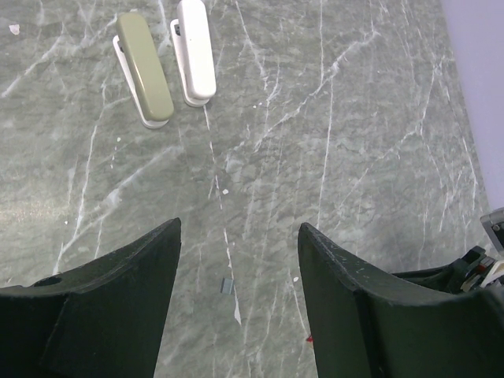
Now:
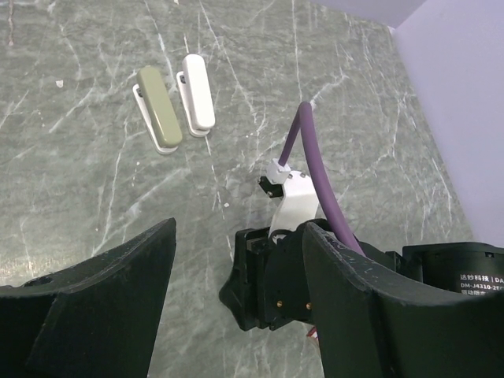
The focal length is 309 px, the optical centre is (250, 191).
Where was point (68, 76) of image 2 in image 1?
[26, 20]
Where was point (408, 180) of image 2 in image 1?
[433, 163]
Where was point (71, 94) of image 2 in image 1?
[30, 44]
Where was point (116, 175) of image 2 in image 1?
[91, 154]
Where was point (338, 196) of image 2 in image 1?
[354, 181]
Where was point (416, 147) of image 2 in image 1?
[446, 124]
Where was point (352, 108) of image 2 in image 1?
[380, 74]
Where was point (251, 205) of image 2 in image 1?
[254, 191]
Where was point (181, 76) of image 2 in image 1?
[176, 26]
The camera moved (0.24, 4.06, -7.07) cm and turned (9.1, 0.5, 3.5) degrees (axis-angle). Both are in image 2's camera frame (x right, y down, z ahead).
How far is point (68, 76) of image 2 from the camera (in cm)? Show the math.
Same point in image 1: (26, 20)
Lens distortion: small
Corrected for the turn = (26, 20) rotated by (-9.1, -0.5, -3.5) degrees = (29, 91)
Disparity in x = 29 - 68 = -39 px
Pixels from centre = 29 - 250 = -221 px
Depth = (focal length * move right - pixels from centre * move ahead) / disparity = (309 * 0.24 - (-221) * (-7.07)) / (-39) = (74.16 - 1562.47) / (-39) = -1488.31 / (-39) = 38.2 cm
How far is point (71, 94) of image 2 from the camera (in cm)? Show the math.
Same point in image 1: (30, 44)
Lens distortion: small
Corrected for the turn = (30, 44) rotated by (-9.1, -0.5, -3.5) degrees = (32, 112)
Disparity in x = 32 - 71 = -39 px
Pixels from centre = 32 - 250 = -218 px
Depth = (focal length * move right - pixels from centre * move ahead) / disparity = (309 * 0.24 - (-218) * (-7.07)) / (-39) = (74.16 - 1541.26) / (-39) = -1467.1 / (-39) = 37.6 cm
